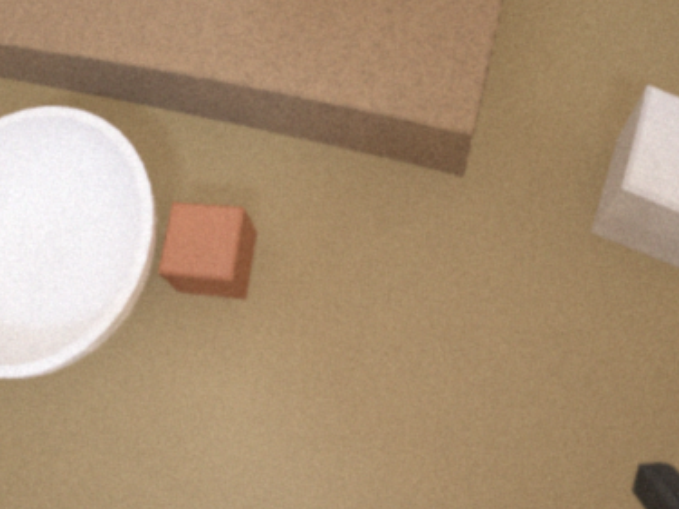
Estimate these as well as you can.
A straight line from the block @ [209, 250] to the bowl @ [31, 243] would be 0.068 m long.
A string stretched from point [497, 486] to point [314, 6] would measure 0.147 m.
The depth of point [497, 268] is 0.198 m.
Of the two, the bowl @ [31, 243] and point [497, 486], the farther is the bowl @ [31, 243].
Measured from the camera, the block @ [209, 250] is 0.184 m away.
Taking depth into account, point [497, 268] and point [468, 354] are 0.026 m apart.
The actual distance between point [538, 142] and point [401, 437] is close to 0.099 m.
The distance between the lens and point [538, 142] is 0.210 m.
